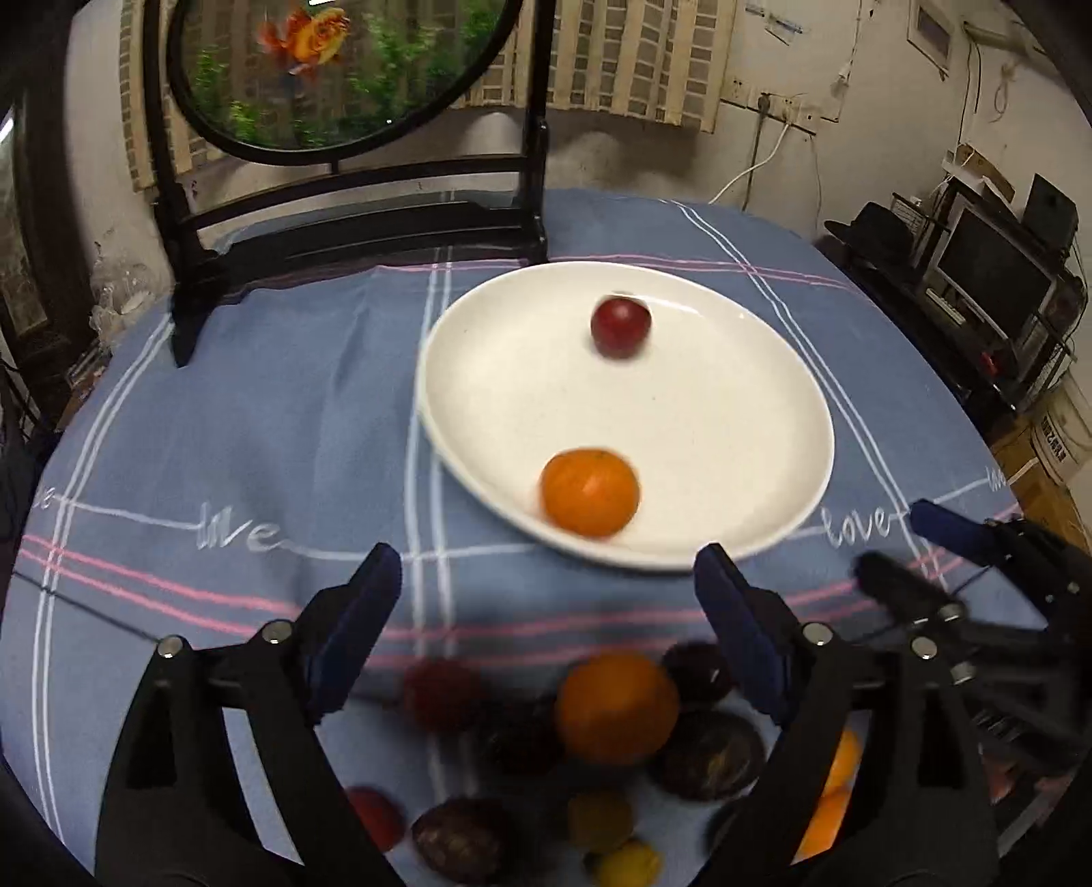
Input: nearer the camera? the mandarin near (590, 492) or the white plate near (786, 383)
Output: mandarin
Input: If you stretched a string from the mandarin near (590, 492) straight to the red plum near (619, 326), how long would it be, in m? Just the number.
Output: 0.13
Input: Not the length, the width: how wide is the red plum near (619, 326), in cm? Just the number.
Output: 4
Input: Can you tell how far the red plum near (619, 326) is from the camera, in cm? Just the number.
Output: 26
